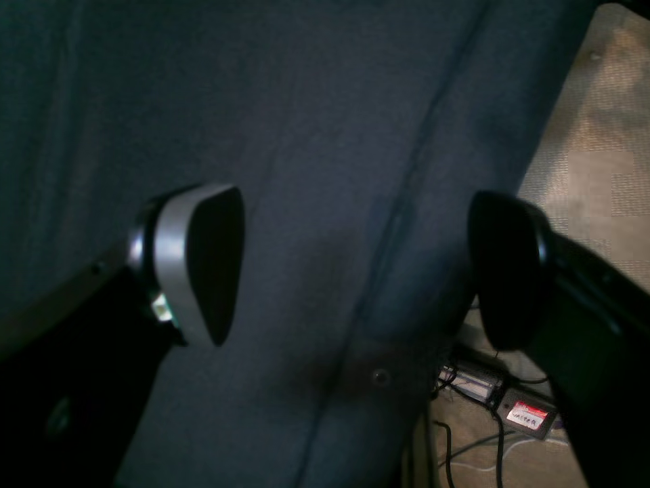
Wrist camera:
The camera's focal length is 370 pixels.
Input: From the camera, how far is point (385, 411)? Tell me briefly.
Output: Around 0.235 metres.
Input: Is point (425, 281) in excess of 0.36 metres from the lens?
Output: No
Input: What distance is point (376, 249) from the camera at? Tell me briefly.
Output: Estimated at 0.233 metres.
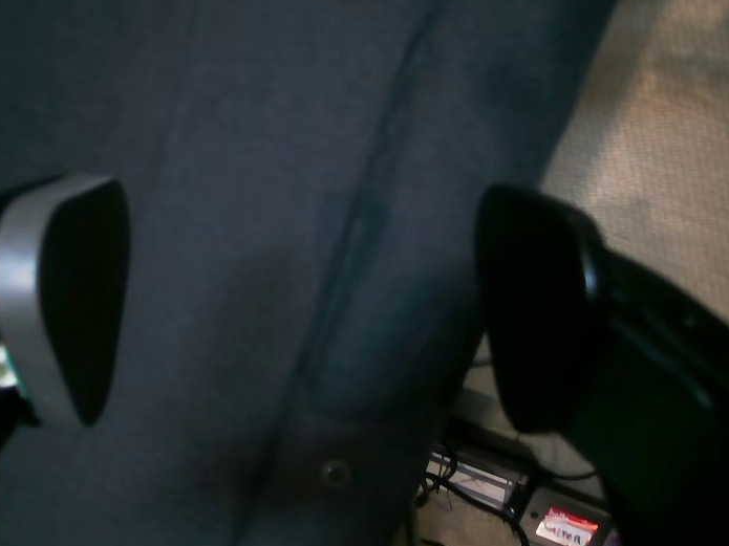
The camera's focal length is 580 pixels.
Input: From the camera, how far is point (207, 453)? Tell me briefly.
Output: Around 0.242 metres.
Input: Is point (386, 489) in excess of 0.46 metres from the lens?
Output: No
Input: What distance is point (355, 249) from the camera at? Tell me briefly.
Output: Estimated at 0.233 metres.
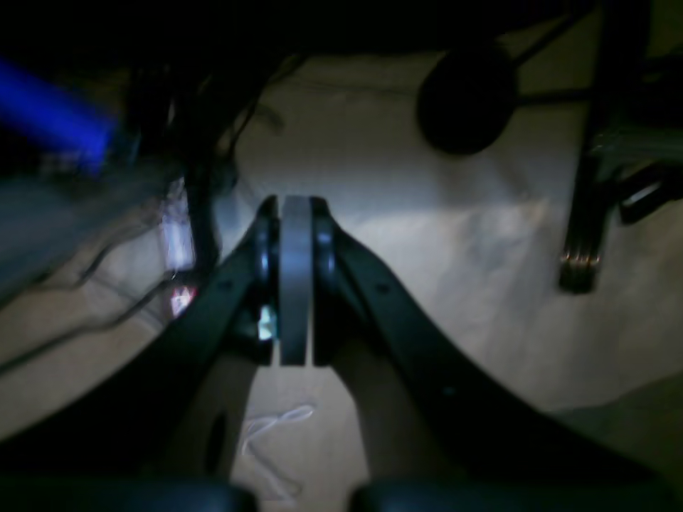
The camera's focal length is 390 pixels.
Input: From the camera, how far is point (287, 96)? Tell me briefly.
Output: Around 0.310 metres.
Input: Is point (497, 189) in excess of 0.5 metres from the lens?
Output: No
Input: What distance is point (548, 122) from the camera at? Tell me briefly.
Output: Estimated at 0.359 metres.
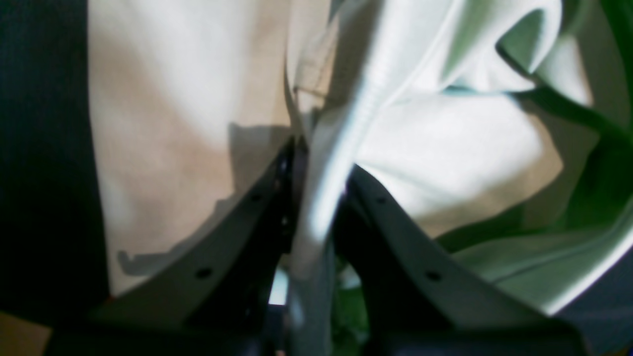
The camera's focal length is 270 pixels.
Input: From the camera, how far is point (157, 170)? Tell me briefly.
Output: Around 0.141 metres.
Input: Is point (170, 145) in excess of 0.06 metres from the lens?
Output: Yes
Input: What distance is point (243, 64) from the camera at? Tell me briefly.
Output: Estimated at 0.127 metres.
